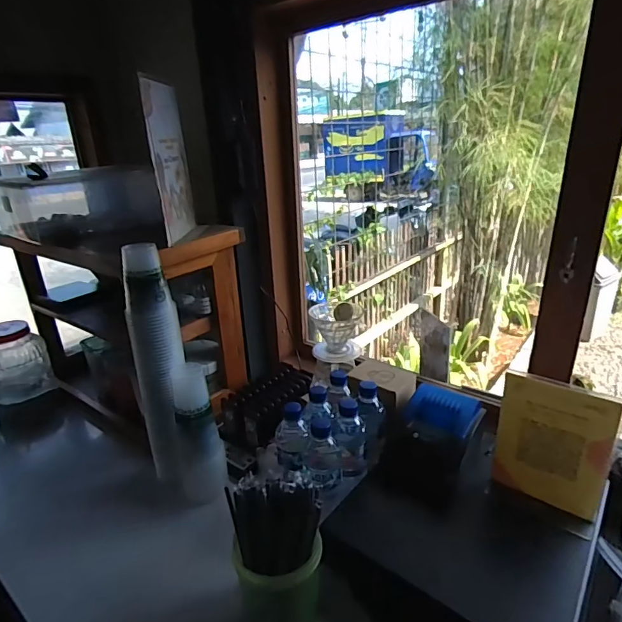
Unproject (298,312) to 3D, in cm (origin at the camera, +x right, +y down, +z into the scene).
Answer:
(-3.4, 0.4, 117.9)

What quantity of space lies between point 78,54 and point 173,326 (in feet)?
2.768

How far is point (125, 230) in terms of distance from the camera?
106.1 cm

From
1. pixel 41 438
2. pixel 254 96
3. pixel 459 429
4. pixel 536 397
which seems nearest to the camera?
pixel 536 397

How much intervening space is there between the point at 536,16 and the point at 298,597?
9.296 ft

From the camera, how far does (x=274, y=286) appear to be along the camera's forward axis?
1.114 meters

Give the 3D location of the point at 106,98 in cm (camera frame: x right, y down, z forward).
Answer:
(-55.9, -58.0, 117.2)

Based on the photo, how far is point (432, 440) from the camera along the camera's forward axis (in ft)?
2.341

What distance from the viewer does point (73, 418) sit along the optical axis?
1.176 metres

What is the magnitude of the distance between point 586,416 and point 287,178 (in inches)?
30.75

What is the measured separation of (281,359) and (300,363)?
0.126 meters

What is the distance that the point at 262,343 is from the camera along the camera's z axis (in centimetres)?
115.9

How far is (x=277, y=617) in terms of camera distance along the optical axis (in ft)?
1.823

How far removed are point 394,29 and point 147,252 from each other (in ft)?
7.041

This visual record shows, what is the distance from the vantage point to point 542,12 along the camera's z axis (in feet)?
7.336

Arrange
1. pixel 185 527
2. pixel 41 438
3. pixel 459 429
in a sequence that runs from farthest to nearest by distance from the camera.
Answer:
pixel 41 438, pixel 185 527, pixel 459 429

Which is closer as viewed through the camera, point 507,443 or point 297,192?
point 507,443

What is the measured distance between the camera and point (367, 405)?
0.762 metres

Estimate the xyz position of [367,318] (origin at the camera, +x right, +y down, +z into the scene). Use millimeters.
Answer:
(365, 51, 2817)

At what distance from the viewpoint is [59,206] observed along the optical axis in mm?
1130

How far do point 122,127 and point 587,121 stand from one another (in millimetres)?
1125

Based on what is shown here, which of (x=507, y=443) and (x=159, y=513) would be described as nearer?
(x=507, y=443)
